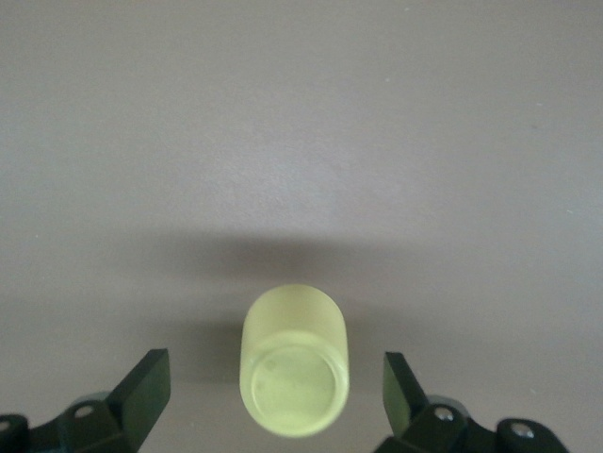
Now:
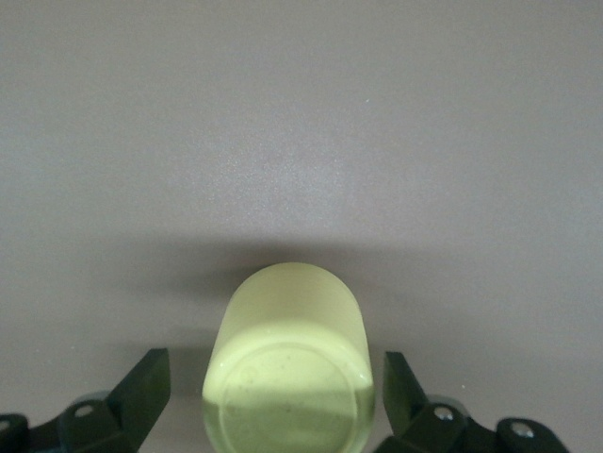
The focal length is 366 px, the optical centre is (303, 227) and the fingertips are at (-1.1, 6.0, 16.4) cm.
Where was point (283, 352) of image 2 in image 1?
[291, 352]
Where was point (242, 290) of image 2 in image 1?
[260, 305]
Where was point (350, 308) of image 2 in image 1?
[337, 321]
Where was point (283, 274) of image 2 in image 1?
[289, 294]
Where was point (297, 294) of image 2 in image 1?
[299, 312]
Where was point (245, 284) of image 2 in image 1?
[261, 300]
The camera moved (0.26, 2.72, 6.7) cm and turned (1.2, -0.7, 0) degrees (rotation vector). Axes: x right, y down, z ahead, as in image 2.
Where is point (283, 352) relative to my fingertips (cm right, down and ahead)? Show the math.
Match in image 1: (291, 352)
Lens distortion: small, but the shift is too small to rely on once the turn is undone
Estimated depth ≈ 11.3 cm
Right of the camera = (x - centre x) × depth / focal length = (283 - 303) × 11.3 / 366 = -0.6 cm
Down from the camera = (y - centre y) × depth / focal length = (352 - 227) × 11.3 / 366 = 3.9 cm
From the fingertips = (right, down, depth) - fingertips = (-0.6, 3.9, 11.3) - (-1.1, 6.0, 16.4) = (0.5, -2.1, -5.1) cm
Between the fingers? no
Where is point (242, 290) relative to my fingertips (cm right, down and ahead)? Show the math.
Match in image 1: (260, 305)
Lens distortion: small
With the camera's turn undone = (260, 305) rotated by (-1.2, 0.7, 0) degrees = (264, 313)
Shift in y = 313 - 290 = 23 px
Pixels from centre = 313 - 227 = 86 px
Depth = (focal length × move down - pixels from centre × move ahead) / shift = (366 × 2.72 - 86 × 6.7) / 23 = (995.52 - 576.2) / 23 = 419.32 / 23 = 18.2 cm
Right of the camera = (x - centre x) × depth / focal length = (242 - 303) × 18.2 / 366 = -3.0 cm
Down from the camera = (y - centre y) × depth / focal length = (290 - 227) × 18.2 / 366 = 3.1 cm
From the fingertips = (right, down, depth) - fingertips = (-3.0, 3.1, 18.2) - (-1.1, 6.0, 16.4) = (-1.9, -2.9, 1.8) cm
Between the fingers? no
